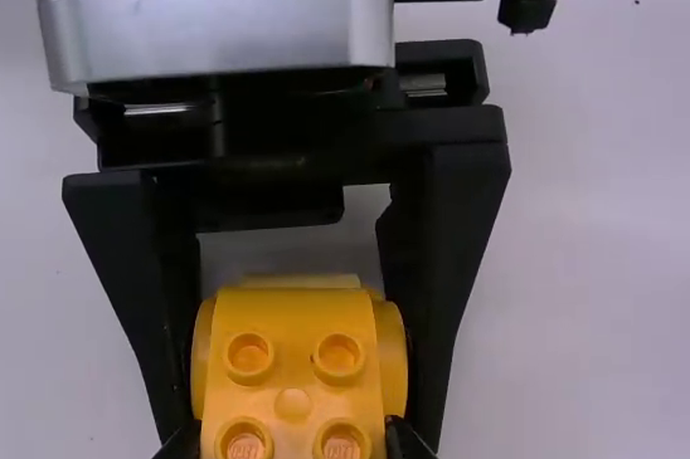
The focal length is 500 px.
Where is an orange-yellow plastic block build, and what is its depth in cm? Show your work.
Pixel: (300, 359)
Edge pixels: (199, 418), (383, 418)
Span in pixels = 383 - 199 = 184 px
Actual span ≈ 3.2 cm
Depth = focal length × actual span / span in pixels = 500 × 3.2 / 184 = 8.7 cm
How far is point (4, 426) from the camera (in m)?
0.147
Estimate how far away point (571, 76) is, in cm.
24.0
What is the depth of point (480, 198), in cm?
11.0
